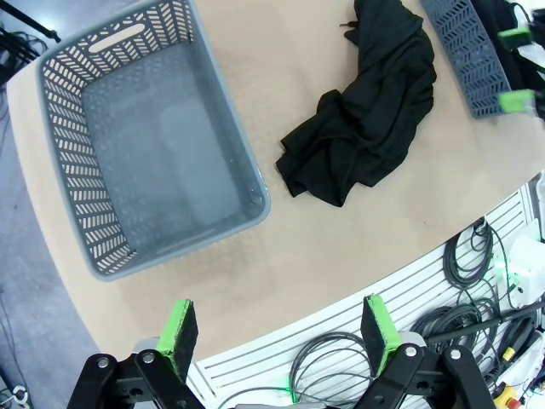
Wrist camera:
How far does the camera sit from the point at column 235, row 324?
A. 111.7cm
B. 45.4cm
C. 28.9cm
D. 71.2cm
B
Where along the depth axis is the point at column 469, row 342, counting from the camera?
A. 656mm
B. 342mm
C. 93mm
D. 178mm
A
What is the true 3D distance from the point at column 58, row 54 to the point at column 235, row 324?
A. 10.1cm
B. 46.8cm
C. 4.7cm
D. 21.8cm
B
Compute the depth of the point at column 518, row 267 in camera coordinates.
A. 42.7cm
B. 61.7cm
B
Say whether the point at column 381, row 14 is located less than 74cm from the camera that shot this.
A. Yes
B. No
A
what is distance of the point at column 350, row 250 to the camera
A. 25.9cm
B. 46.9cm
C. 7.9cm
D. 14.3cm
B
